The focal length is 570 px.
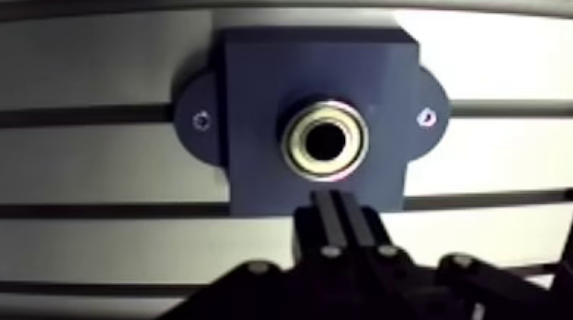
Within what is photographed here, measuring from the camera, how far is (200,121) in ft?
0.764

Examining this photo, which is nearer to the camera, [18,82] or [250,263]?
[250,263]

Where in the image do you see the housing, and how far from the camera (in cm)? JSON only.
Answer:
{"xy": [268, 75], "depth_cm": 21.0}

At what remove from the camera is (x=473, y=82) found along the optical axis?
0.246 meters

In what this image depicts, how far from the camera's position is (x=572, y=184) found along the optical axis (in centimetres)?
27.7

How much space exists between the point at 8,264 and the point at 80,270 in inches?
1.61

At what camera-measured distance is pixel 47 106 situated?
0.760ft

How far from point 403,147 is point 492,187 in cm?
7.3

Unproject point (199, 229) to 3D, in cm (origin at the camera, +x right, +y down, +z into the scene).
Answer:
(-4.2, 3.4, 26.8)

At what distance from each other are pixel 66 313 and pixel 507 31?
10.58 inches

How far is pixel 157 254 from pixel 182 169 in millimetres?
50

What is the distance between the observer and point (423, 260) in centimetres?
28.8

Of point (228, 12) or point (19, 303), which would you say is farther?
point (19, 303)

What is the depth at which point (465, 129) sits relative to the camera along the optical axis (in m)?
0.257

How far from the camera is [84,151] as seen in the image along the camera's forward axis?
244 millimetres

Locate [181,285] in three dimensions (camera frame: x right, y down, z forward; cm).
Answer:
(-5.5, 6.6, 28.8)

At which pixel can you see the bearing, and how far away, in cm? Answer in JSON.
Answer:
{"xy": [297, 138], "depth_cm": 21.6}

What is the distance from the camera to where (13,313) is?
0.286 m

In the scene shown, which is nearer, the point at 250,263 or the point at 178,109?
the point at 250,263
